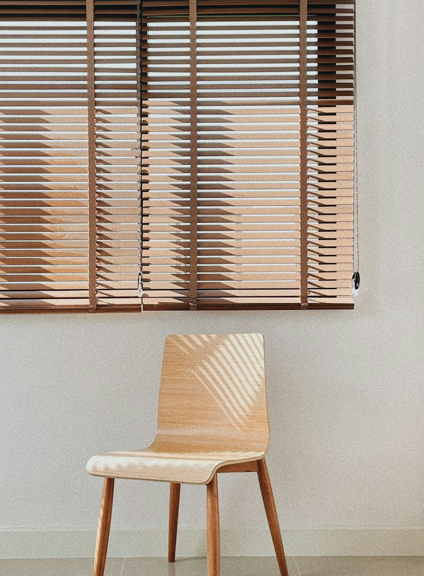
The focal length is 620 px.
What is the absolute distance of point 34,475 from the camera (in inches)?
92.8

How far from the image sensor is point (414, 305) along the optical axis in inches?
96.6

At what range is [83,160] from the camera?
241 cm

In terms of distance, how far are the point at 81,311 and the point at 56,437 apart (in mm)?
495

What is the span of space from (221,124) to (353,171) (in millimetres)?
542

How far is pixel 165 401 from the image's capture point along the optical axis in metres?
2.25

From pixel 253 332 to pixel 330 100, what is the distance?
3.09 feet

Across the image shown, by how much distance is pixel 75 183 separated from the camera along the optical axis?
7.87 feet

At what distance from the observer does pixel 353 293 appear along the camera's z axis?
2.41m

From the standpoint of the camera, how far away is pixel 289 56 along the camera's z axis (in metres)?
2.47

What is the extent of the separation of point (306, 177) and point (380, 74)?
0.50m

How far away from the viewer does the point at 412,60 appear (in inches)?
97.1

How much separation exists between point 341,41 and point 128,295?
1.28 m

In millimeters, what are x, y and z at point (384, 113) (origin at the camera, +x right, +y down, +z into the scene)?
(668, -675, 2462)

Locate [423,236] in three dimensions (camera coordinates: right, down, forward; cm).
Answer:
(82, -20, 246)

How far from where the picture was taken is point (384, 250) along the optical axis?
8.03ft

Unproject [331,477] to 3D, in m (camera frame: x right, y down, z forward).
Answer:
(0.46, 0.73, 2.40)

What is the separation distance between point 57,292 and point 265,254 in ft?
2.67
